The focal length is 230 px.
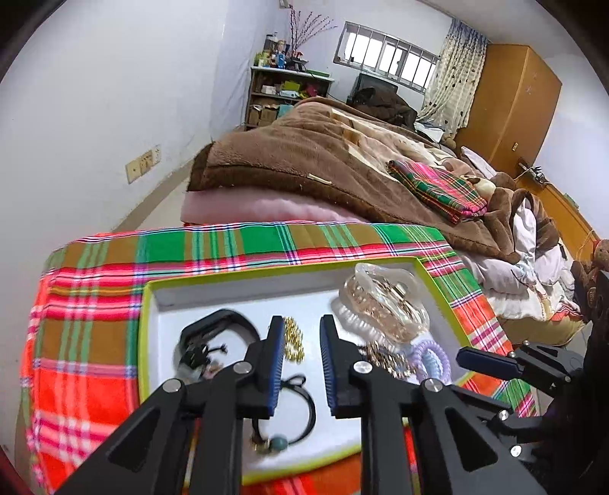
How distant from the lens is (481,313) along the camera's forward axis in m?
0.254

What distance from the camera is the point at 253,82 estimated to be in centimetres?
161.6

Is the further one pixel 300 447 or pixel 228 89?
pixel 228 89

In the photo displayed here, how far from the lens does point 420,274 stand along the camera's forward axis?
0.246 m

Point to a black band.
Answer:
(217, 323)

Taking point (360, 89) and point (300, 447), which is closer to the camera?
point (300, 447)

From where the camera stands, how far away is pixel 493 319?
251mm

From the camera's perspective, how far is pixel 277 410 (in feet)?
0.476

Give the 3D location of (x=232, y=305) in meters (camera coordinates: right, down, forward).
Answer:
(-0.060, 0.039, 0.198)

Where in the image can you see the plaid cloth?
[88, 342]

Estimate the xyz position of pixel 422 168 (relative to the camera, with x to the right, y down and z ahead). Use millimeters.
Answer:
(432, -334, 708)

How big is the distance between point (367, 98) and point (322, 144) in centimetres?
180.2

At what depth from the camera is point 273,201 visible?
1.135 feet

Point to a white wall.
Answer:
[94, 113]

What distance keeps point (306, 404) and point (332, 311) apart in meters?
0.092

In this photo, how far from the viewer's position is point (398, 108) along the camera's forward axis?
67.26 inches

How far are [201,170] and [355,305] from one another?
1.050ft

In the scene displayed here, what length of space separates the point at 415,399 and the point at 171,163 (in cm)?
134.4

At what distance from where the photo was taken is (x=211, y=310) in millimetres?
190

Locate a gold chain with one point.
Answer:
(293, 338)

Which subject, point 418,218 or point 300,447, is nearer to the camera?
point 300,447

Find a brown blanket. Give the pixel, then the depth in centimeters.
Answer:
(324, 168), 40.5 centimeters
